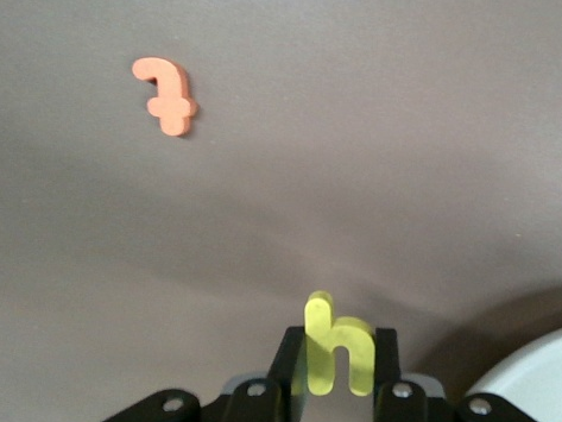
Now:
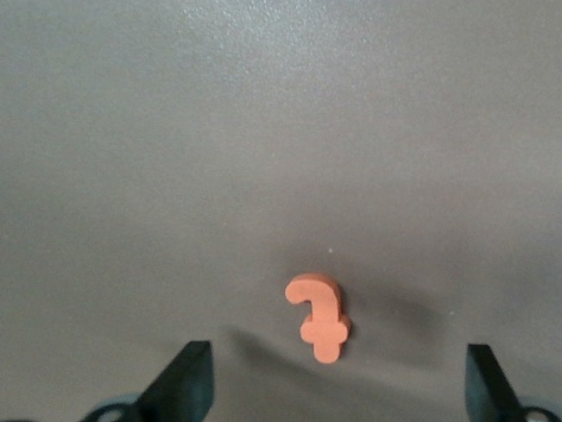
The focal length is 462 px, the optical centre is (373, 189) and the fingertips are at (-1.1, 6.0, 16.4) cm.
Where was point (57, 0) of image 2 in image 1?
out of view
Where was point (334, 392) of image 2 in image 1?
[178, 163]
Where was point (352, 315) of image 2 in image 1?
[198, 99]
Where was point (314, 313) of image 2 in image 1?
[159, 89]
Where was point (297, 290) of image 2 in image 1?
[143, 67]
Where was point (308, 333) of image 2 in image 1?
[154, 107]
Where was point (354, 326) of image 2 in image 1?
[200, 108]
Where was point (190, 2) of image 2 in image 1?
out of view
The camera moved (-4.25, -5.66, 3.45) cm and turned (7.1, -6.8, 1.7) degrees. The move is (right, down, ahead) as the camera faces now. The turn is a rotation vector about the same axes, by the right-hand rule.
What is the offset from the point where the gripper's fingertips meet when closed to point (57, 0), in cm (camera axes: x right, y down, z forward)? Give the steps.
Same point in image 1: out of view, so can't triangulate
Estimated depth: about 15.9 cm
Right of the camera: about -11.0 cm
Down from the camera: about -6.6 cm
From the fingertips = (right, down, depth) - fingertips = (-11.0, -6.6, 15.9) - (-1.1, 6.0, 16.4) = (-9.9, -12.6, -0.5) cm
Between the fingers? no
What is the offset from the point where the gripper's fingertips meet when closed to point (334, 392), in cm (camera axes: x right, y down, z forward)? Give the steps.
Same point in image 1: (178, 163)
Lens distortion: small
Without the rotation = (178, 163) rotated by (-7.1, 6.8, -1.7) degrees = (240, 225)
Disparity in y = 225 - 392 = -167 px
Pixels from centre = 225 - 189 = 36 px
Depth = (focal length * move down - pixels from centre * move ahead) / disparity = (462 * (-5.66) - 36 * 3.45) / (-167) = (-2614.92 - 124.2) / (-167) = -2739.12 / (-167) = 16.4 cm
Right of the camera = (x - centre x) * depth / focal length = (334 - 373) * 16.4 / 462 = -1.4 cm
Down from the camera = (y - centre y) * depth / focal length = (392 - 189) * 16.4 / 462 = 7.2 cm
From the fingertips = (right, down, depth) - fingertips = (-1.4, 7.2, 16.4) - (-1.1, 6.0, 16.4) = (-0.3, 1.2, 0.0) cm
Between the fingers? maybe
